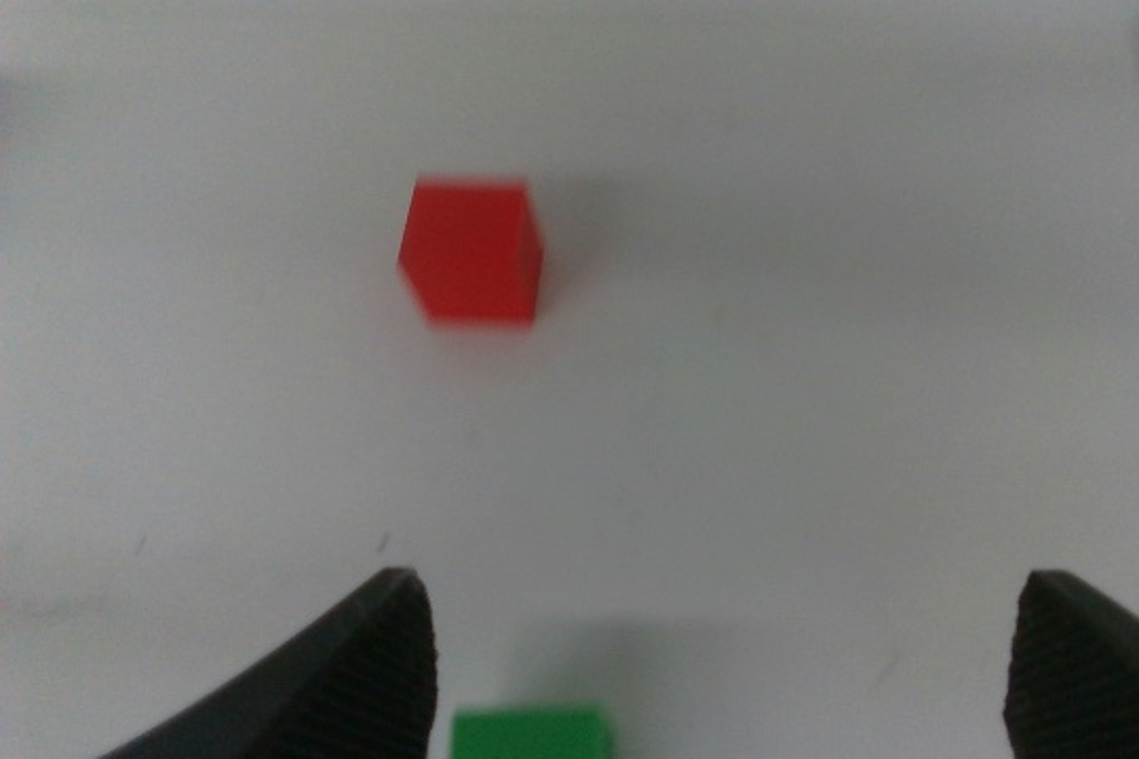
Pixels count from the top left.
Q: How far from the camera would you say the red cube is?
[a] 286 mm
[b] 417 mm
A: [b] 417 mm
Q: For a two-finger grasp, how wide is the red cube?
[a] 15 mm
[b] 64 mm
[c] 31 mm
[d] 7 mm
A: [b] 64 mm
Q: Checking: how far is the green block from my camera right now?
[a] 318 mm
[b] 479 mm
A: [a] 318 mm
